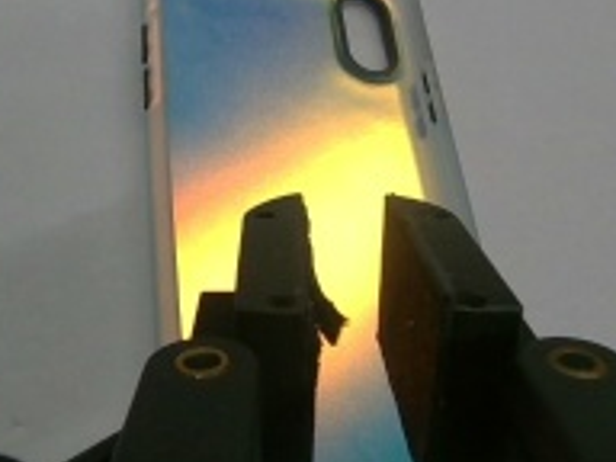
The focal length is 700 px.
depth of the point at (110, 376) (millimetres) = 131
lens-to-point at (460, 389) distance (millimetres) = 80
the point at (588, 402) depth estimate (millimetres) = 69
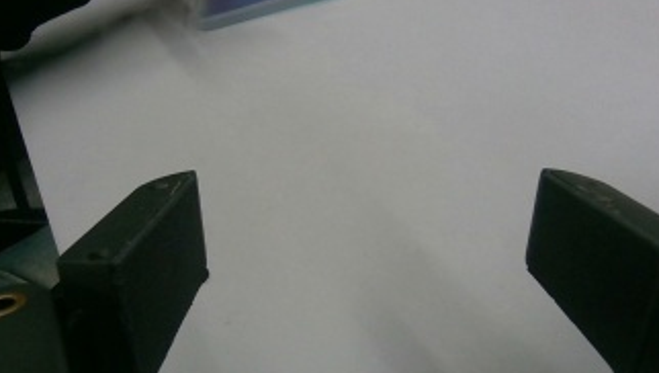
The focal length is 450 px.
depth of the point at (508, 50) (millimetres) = 265
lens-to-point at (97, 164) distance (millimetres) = 282
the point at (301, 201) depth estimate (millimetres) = 225
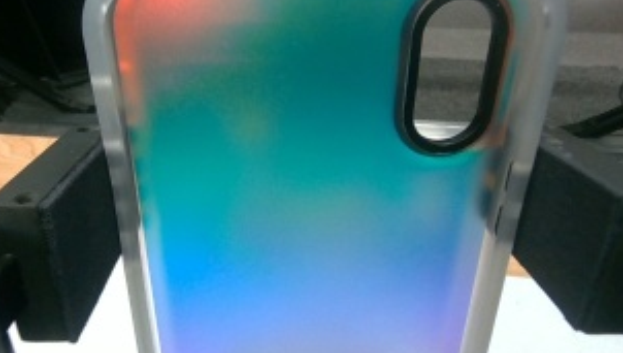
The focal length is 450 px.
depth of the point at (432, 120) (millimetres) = 1255
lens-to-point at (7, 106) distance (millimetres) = 1363
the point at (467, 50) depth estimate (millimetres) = 1427
